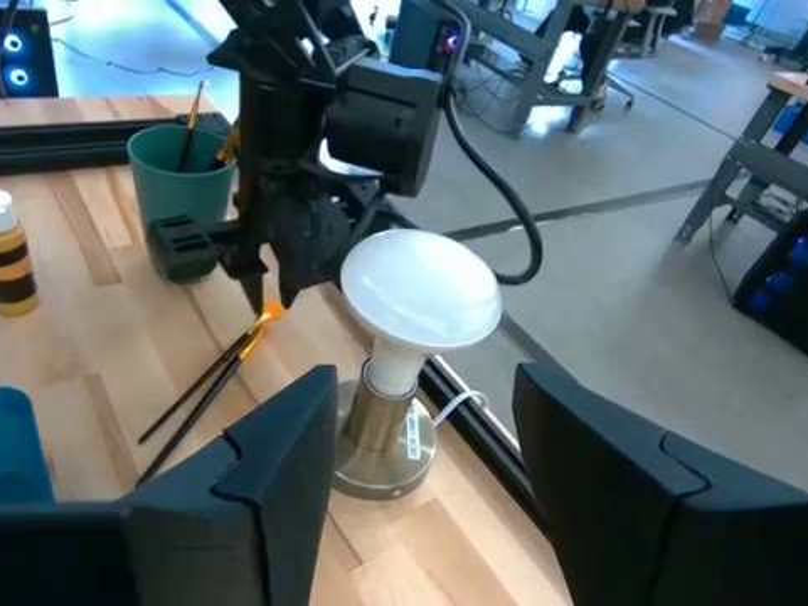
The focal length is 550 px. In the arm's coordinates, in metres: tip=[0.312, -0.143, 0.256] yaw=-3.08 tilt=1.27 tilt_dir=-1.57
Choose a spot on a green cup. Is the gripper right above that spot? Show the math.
Green cup: at (189, 192)
Going straight down, the gripper lands: below the image
Offset right in the image ≈ -0.144 m
Offset up in the image ≈ 0.326 m
Image right, in the arm's axes = (cos(yaw), sin(yaw)) = (cos(-3.08), sin(-3.08)) = (-0.998, -0.062)
Image up, in the arm's axes = (-sin(yaw), cos(yaw)) = (0.062, -0.998)
Move = offset right · image right + offset up · image up = -0.144 · (-0.998, -0.062) + 0.326 · (0.062, -0.998) = (0.164, -0.316) m
Target = tip + move = (0.312, -0.143) + (0.164, -0.316) = (0.476, -0.459) m
Distance to move = √(0.164² + (-0.316)²) = 0.356 m
Lined up (within 0.02 m)? 0.356 ≥ 0.02, so no
